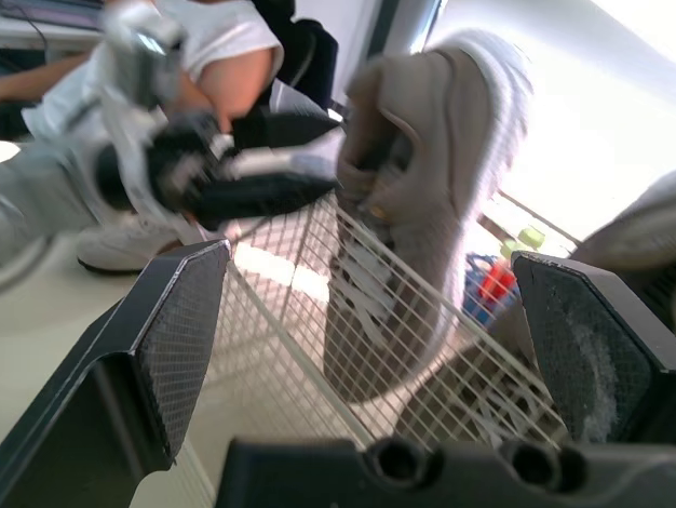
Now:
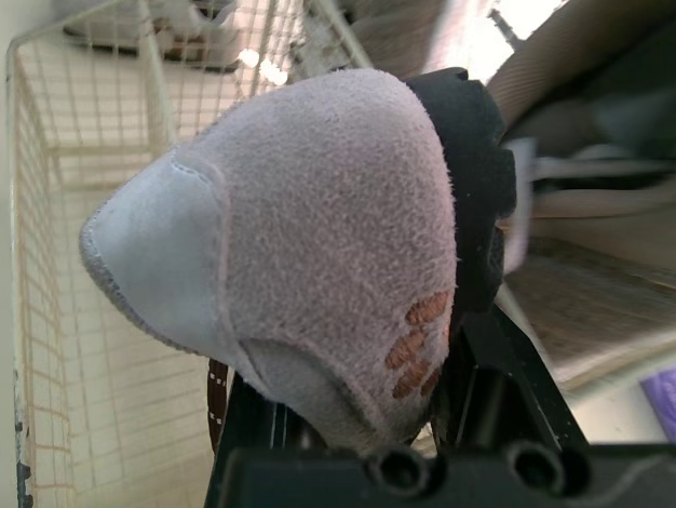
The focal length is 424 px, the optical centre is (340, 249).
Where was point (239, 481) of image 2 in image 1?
on the gripper
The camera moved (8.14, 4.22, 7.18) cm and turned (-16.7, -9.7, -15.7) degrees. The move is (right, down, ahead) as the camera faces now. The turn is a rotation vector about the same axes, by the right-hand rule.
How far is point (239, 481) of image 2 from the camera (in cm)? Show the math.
Match in image 1: it moves with the camera, so can't triangulate
Depth by eye ≈ 5.0 cm
